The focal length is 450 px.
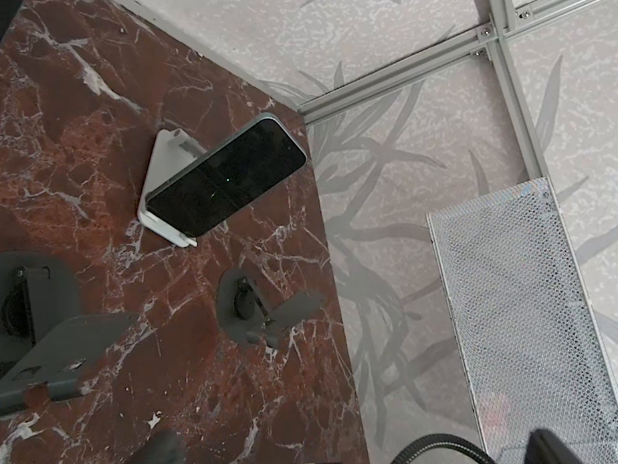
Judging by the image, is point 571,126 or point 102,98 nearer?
point 102,98

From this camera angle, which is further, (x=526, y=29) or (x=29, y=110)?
(x=526, y=29)

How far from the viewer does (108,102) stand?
0.449 m

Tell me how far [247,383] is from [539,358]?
1.239ft

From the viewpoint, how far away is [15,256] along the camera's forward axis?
346 mm

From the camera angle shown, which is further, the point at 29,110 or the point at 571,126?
the point at 571,126

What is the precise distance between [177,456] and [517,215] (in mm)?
594

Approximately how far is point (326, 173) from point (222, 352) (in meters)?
0.450

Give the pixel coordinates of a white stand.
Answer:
[166,168]

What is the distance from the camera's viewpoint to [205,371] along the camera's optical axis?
47.7cm

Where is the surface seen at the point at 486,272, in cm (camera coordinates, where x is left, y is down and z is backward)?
(-25.1, 5.2, -61.4)

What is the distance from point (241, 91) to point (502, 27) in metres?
0.424

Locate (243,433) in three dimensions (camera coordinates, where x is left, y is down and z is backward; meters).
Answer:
(0.066, 0.197, -0.501)

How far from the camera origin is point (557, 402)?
57.5 cm

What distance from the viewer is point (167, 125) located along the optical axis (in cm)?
51.2

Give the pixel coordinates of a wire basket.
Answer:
(521, 327)

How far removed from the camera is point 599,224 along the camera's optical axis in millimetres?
640

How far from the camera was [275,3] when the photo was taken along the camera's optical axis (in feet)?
1.946

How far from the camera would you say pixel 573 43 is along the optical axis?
66.5 centimetres
